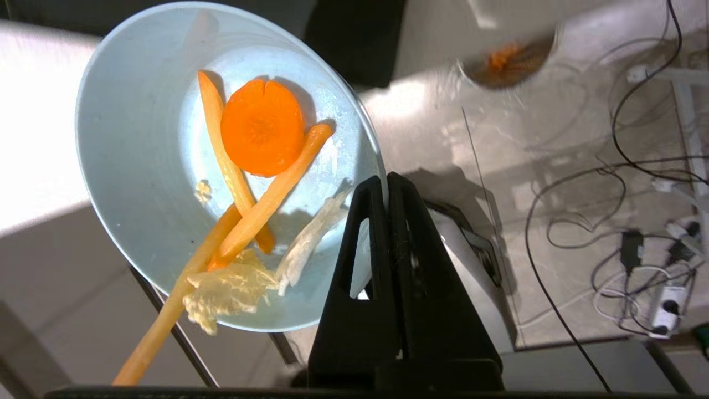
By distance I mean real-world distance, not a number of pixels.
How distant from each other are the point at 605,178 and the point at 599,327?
589 millimetres

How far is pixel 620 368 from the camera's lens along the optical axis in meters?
1.182

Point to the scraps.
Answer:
(265, 210)

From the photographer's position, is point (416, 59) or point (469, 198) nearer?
point (416, 59)

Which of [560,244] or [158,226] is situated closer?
[158,226]

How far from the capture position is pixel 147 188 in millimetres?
268

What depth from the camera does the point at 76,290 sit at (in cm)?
83.3

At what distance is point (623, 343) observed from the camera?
125.7 cm

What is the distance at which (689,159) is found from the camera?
972 millimetres

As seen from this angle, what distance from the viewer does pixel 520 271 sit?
1245 millimetres

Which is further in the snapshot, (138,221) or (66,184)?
(66,184)

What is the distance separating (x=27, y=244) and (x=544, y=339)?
1.615 meters

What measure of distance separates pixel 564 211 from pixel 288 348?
1.143 m

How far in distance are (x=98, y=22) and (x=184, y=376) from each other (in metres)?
1.108

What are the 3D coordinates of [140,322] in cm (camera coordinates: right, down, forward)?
(-60.4, 33.5, 97.2)

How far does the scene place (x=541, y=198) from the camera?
1.124 m

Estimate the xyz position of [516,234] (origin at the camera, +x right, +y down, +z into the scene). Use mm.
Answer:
(536, 112, 1192)

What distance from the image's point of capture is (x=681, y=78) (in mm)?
781
